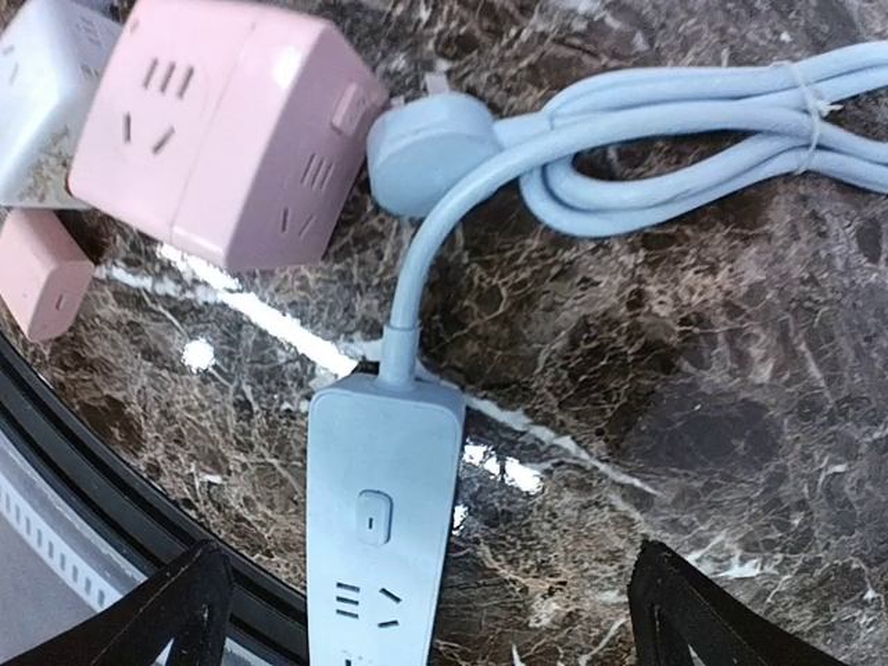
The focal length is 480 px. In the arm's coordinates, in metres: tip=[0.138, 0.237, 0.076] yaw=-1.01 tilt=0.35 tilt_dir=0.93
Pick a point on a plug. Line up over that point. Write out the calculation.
Plug: at (219, 146)
Going straight down, the gripper lands at: (449, 504)
Offset right in the image ≈ -0.044 m
Offset up in the image ≈ 0.091 m
Image right, in the arm's axes = (cos(yaw), sin(yaw)) = (cos(-1.01), sin(-1.01)) = (0.532, -0.847)
Image up, in the arm's axes = (-sin(yaw), cos(yaw)) = (0.847, 0.532)
Move = offset right × image right + offset up × image up = -0.044 × (0.532, -0.847) + 0.091 × (0.847, 0.532) = (0.054, 0.086) m
Target = tip + move = (0.138, 0.237) + (0.054, 0.086) = (0.192, 0.323) m
Distance to move = √(0.054² + 0.086²) = 0.102 m
Lined up to begin with (within 0.02 m)? 0.102 ≥ 0.02, so no
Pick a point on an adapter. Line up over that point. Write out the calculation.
Adapter: at (383, 443)
Going straight down, the gripper lands at: (449, 504)
Offset right in the image ≈ -0.019 m
Offset up in the image ≈ 0.018 m
Image right, in the arm's axes = (cos(yaw), sin(yaw)) = (cos(-1.01), sin(-1.01)) = (0.532, -0.847)
Image up, in the arm's axes = (-sin(yaw), cos(yaw)) = (0.847, 0.532)
Move = offset right × image right + offset up × image up = -0.019 × (0.532, -0.847) + 0.018 × (0.847, 0.532) = (0.005, 0.026) m
Target = tip + move = (0.138, 0.237) + (0.005, 0.026) = (0.143, 0.263) m
Distance to move = √(0.005² + 0.026²) = 0.026 m
Lined up to begin with (within 0.02 m)? 0.026 ≥ 0.02, so no
